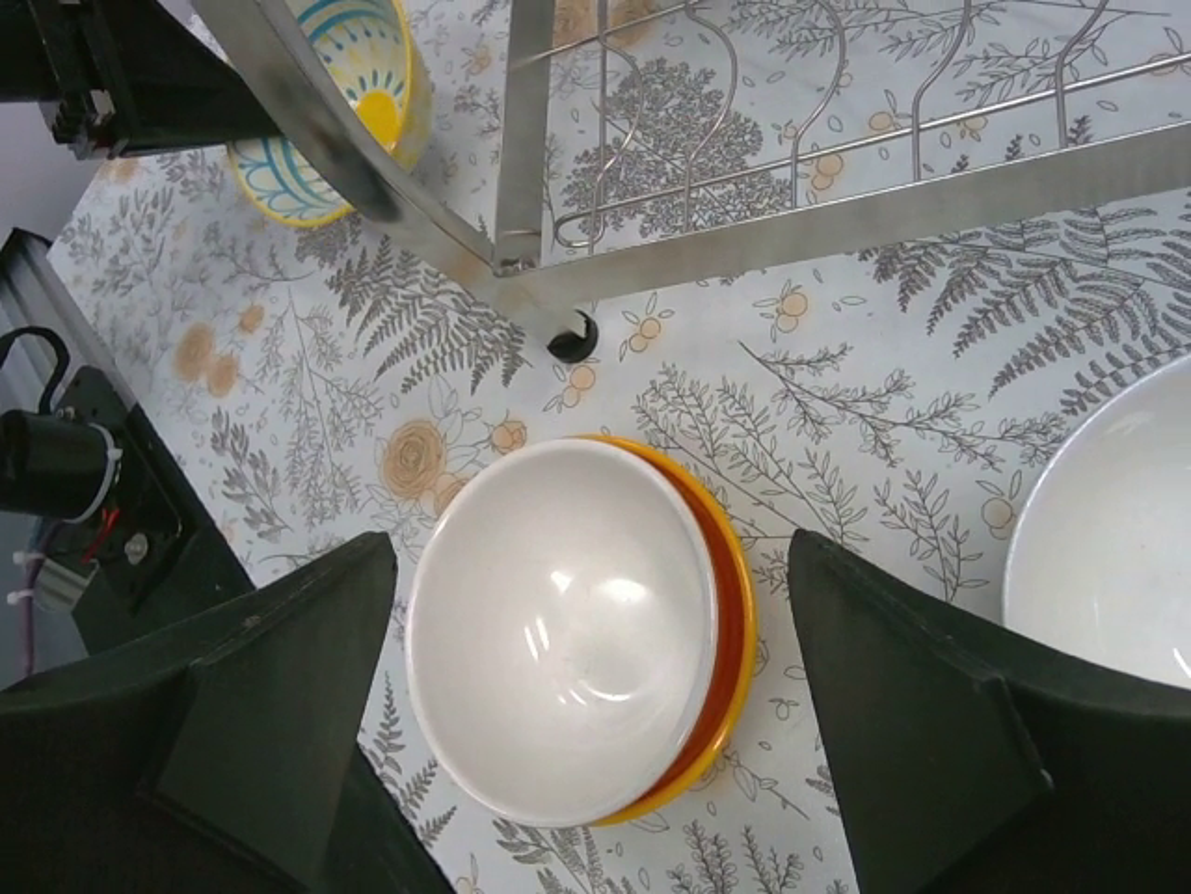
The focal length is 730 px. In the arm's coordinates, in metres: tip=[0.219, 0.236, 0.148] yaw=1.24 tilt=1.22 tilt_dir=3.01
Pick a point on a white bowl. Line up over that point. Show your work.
White bowl: at (564, 615)
Spot straight below the gripper: (699, 583)
Offset right in the picture ≈ -0.070 m
Offset up in the picture ≈ -0.004 m
Picture right, in the arm's axes = (cos(yaw), sin(yaw)) = (cos(1.24), sin(1.24)) = (0.325, 0.946)
Picture up, in the arm's axes = (-sin(yaw), cos(yaw)) = (-0.946, 0.325)
Move = offset right × picture right + offset up × picture up = -0.070 × (0.325, 0.946) + (-0.004) × (-0.946, 0.325) = (-0.019, -0.068) m
New position = tip + move = (0.219, 0.236) + (-0.019, -0.068) = (0.200, 0.168) m
Length of the move = √((-0.019)² + (-0.068)²) = 0.071 m
Lined up before moving (within 0.02 m)? 0.071 ≥ 0.02, so no
